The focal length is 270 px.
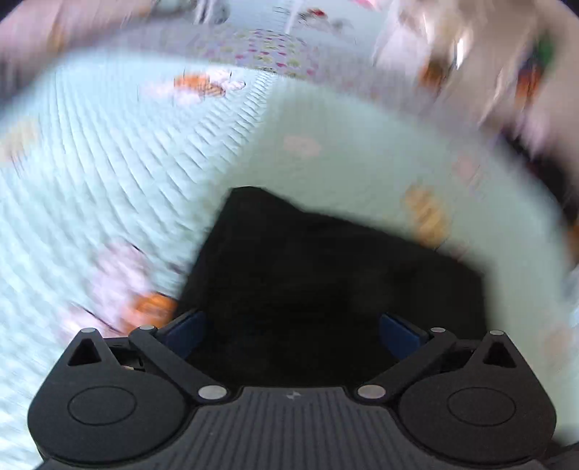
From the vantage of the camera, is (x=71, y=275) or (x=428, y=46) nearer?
(x=71, y=275)

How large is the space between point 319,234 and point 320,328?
0.328ft

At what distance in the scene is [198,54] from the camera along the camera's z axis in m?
0.568

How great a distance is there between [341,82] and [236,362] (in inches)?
30.41

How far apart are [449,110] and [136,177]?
1304 mm

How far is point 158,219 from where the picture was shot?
0.241 meters

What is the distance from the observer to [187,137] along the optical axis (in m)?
0.325

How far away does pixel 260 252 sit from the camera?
9.72 inches

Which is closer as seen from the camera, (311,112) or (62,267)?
(62,267)

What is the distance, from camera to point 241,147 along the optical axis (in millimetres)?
340

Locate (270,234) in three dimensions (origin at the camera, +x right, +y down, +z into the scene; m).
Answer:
(-0.023, -0.014, 0.261)

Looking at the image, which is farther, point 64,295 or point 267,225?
point 267,225

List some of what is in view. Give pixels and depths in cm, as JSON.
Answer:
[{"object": "mint quilted bedspread", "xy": [108, 162], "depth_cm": 26.4}, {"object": "black garment", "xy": [325, 274], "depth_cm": 24.9}]

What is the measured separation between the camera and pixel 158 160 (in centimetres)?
28.7

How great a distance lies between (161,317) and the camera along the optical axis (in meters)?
0.191

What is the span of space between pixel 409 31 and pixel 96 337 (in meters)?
2.464

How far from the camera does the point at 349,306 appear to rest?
238 millimetres

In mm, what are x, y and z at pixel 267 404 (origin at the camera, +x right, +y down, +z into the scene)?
(-6, 38, 59)
